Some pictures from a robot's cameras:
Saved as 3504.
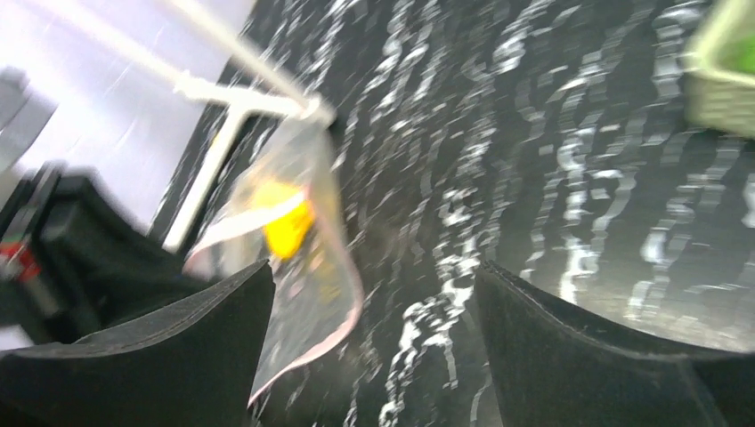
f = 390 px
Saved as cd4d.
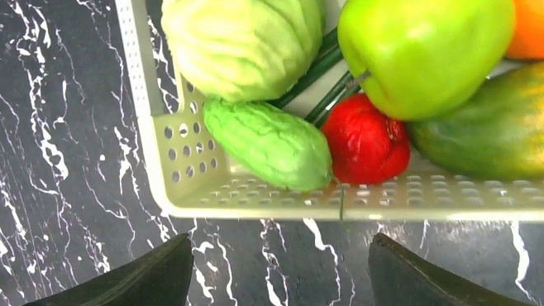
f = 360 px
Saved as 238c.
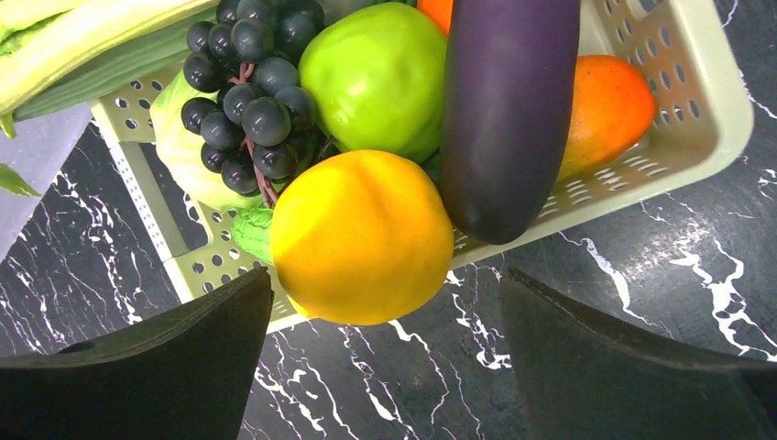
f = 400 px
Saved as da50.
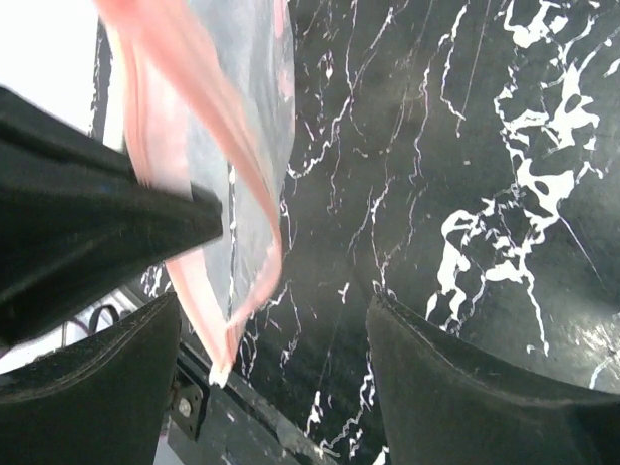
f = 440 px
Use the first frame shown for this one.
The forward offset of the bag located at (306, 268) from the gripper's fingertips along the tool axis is seventeen centimetres.
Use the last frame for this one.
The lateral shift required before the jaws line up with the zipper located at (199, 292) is three centimetres left.
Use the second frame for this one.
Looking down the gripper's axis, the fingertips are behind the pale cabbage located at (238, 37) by ten centimetres.
